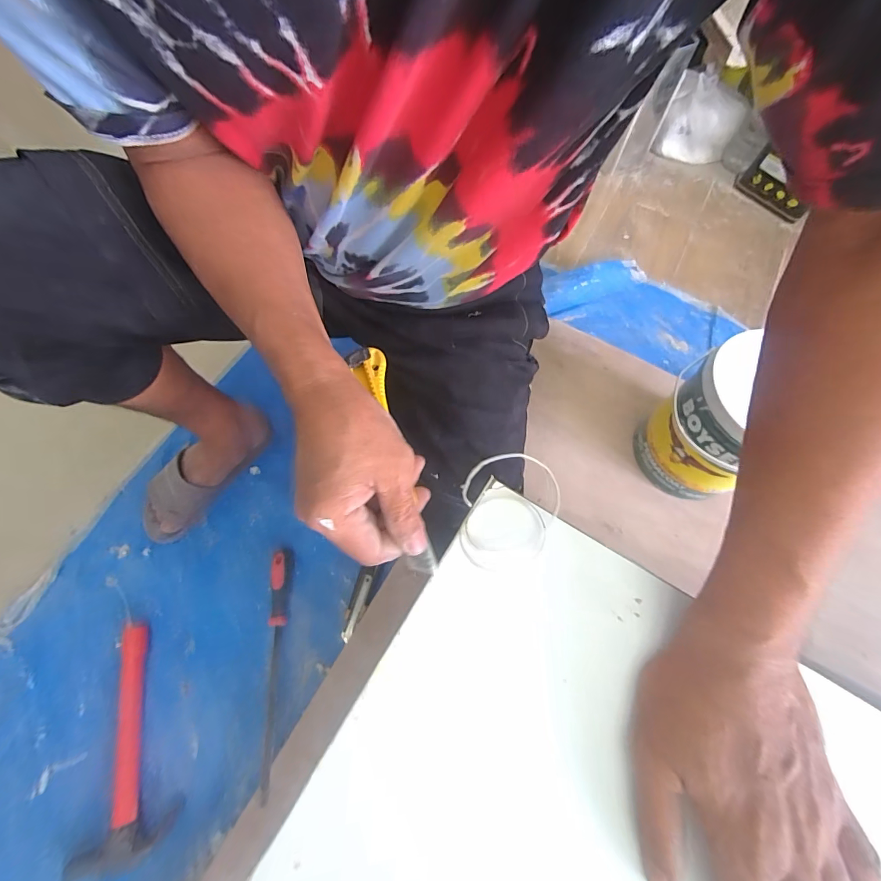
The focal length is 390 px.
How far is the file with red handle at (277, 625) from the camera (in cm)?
55.5
